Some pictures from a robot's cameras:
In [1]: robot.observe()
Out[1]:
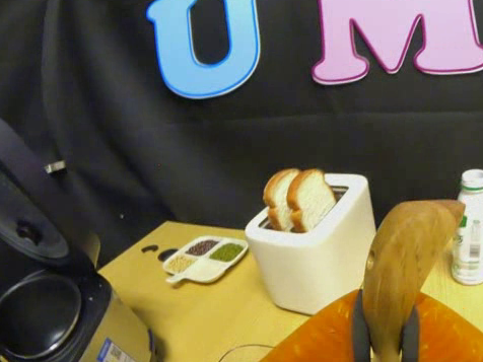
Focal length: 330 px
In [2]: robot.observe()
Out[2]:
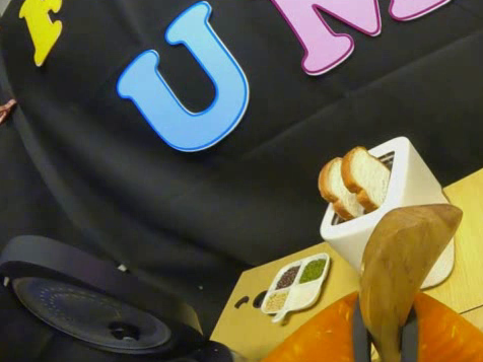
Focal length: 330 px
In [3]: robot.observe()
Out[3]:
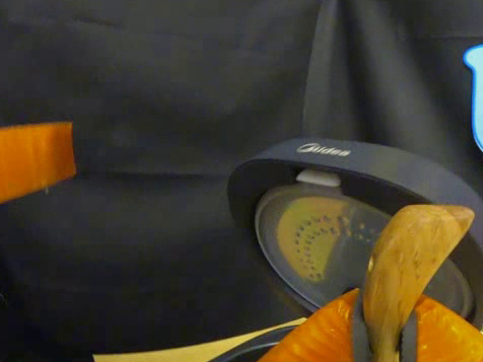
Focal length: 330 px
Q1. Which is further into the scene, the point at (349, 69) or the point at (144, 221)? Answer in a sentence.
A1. It would be the point at (144, 221).

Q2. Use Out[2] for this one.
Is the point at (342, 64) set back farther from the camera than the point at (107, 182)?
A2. nope

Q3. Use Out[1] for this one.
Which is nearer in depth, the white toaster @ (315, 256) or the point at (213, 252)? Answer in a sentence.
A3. The nearer one is the white toaster @ (315, 256).

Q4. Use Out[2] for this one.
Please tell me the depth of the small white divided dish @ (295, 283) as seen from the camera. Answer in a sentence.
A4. It's about 60.8 centimeters away.

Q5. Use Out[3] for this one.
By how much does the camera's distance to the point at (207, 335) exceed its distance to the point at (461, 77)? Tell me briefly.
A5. Around 55.3 centimeters deeper.

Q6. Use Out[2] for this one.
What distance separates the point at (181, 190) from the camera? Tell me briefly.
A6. About 82.6 centimeters from the camera.

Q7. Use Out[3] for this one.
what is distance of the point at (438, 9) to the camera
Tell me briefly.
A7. Somewhere near 57.9 centimeters.

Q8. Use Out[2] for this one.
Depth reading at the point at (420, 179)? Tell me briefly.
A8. Approximately 40.1 centimeters.

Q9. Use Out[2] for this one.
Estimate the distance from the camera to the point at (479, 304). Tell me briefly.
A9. Maybe 29.6 centimeters.

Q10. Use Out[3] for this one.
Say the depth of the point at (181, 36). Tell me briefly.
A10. Maybe 86.4 centimeters.

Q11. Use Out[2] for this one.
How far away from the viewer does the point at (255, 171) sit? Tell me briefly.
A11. About 76.7 centimeters.

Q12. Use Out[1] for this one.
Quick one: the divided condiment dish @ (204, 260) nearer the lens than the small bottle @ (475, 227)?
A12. nope

